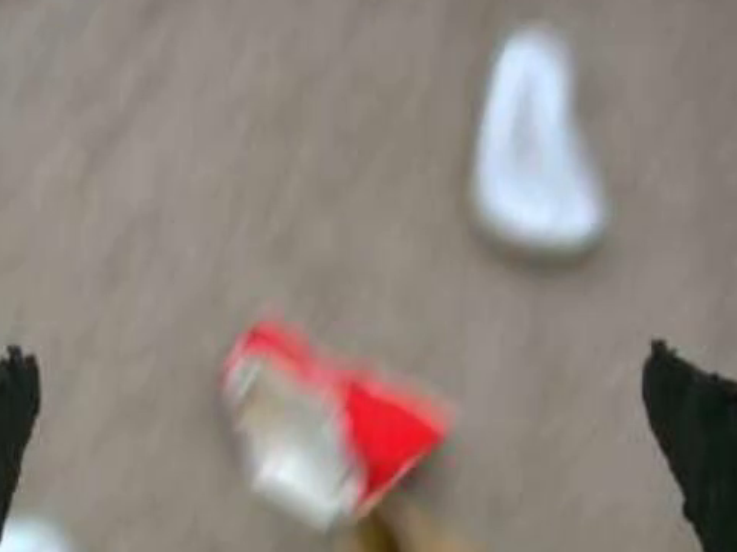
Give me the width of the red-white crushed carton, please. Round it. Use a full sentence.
In reality, the red-white crushed carton is 13 cm wide.
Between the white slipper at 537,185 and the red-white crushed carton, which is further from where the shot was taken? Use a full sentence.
Out of the red-white crushed carton and the white slipper at 537,185, the one further from the camera is the white slipper.
